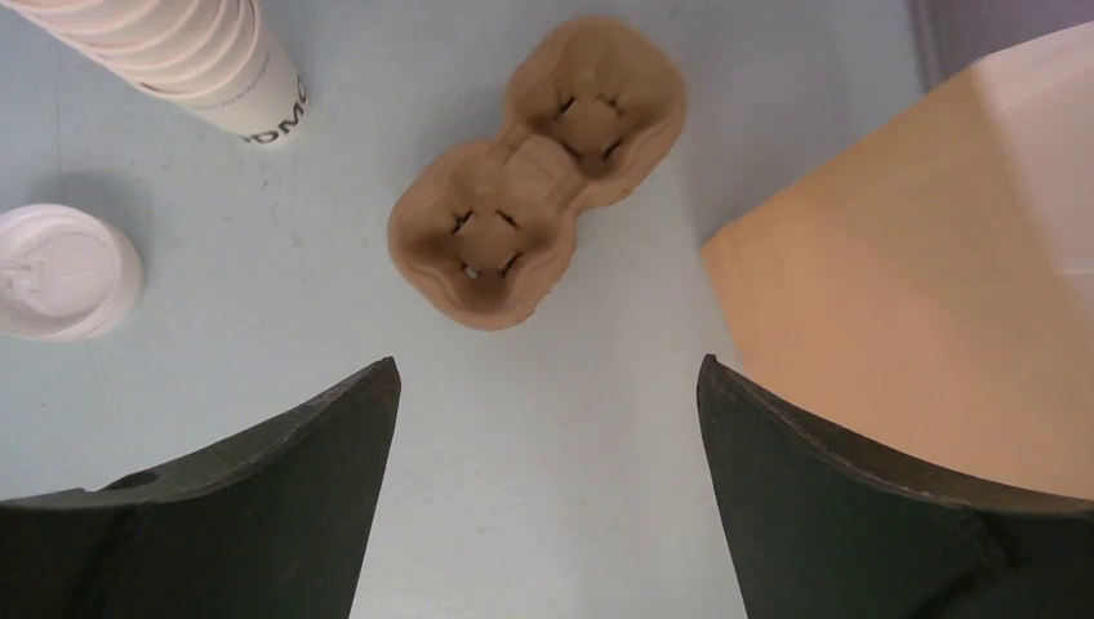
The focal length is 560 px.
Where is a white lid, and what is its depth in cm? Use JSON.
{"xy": [66, 261], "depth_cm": 38.0}
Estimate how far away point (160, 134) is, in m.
0.422
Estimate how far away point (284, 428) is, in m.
0.096
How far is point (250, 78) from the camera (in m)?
0.334
